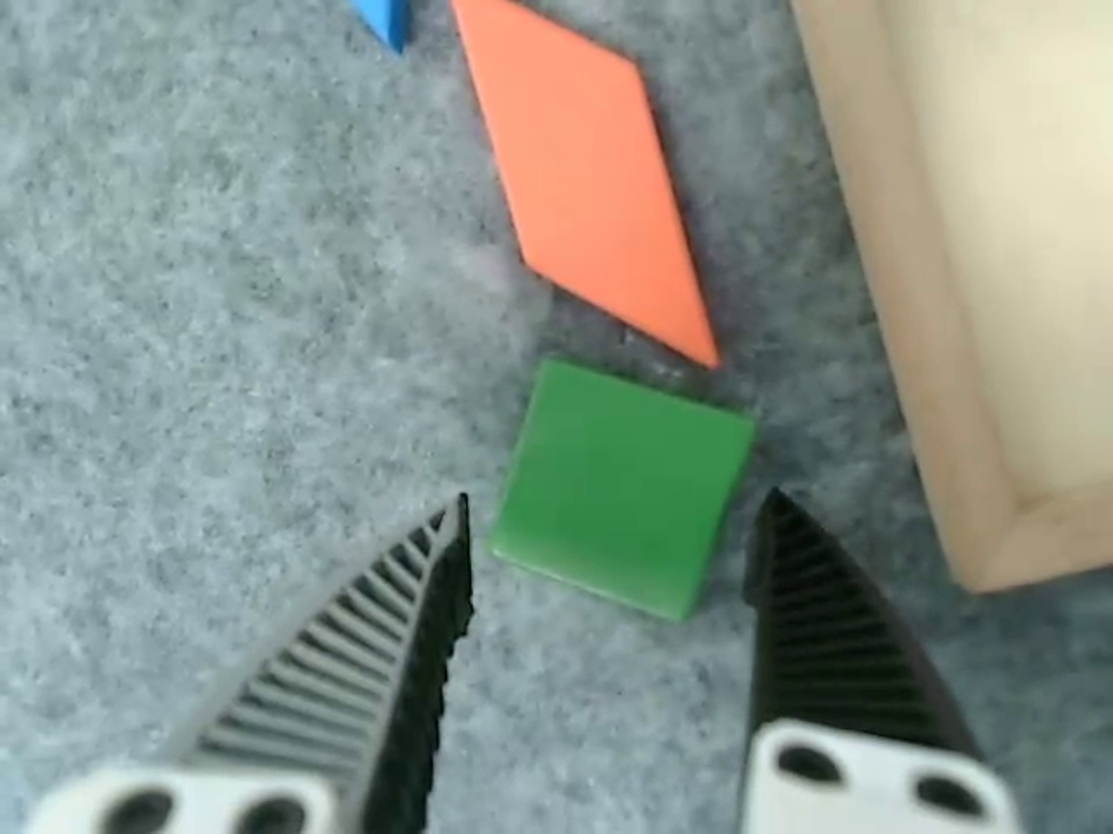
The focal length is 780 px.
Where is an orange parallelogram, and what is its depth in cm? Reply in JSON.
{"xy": [581, 164], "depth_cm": 12.3}
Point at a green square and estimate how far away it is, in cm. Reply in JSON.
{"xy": [623, 489], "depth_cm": 12.6}
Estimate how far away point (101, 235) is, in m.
0.148
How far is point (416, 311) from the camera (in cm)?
13.9
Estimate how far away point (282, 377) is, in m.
0.145
